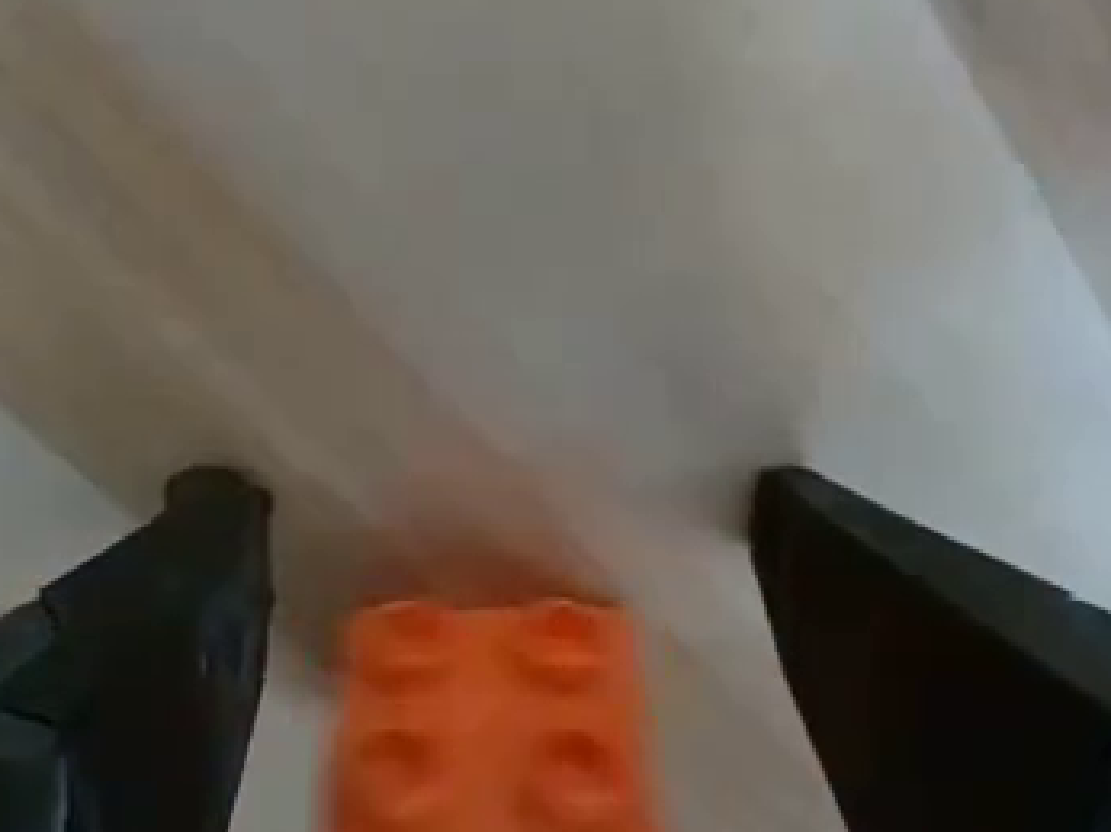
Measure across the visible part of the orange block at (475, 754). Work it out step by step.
Real size ≈ 2.8 cm
Endpoints: (332, 754), (643, 754)
Size in pixels = 643 - 332 = 311 px
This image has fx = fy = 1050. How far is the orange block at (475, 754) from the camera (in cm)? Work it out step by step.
Depth = focal length × real size / size in pixels = 1050 × 2.8 / 311 = 9.5 cm
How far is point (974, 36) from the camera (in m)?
0.080
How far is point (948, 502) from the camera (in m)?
0.103
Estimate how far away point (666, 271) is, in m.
0.091
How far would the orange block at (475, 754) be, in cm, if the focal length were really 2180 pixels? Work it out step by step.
Depth = focal length × real size / size in pixels = 2180 × 2.8 / 311 = 19.6 cm
